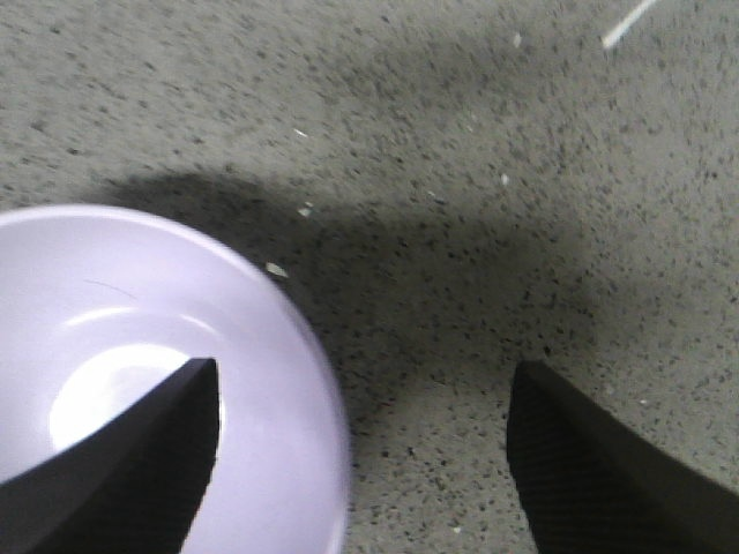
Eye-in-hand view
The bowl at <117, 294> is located 10 centimetres from the end effector's fingertips.
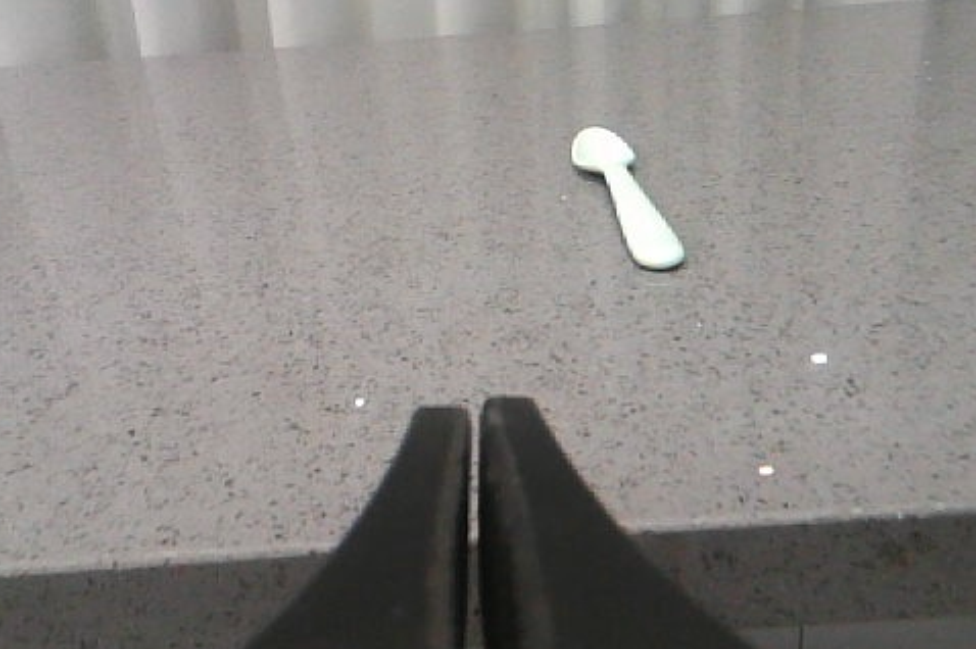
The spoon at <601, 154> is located 43 centimetres from the end effector's fingertips.
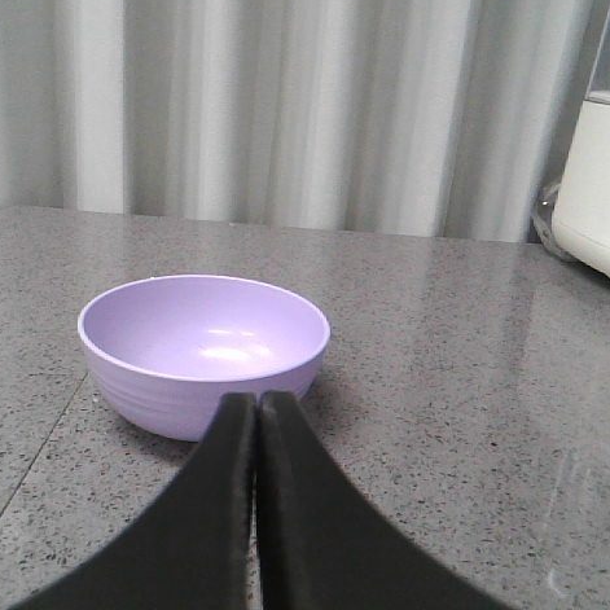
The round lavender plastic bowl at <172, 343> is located 28 centimetres from the end effector's fingertips.
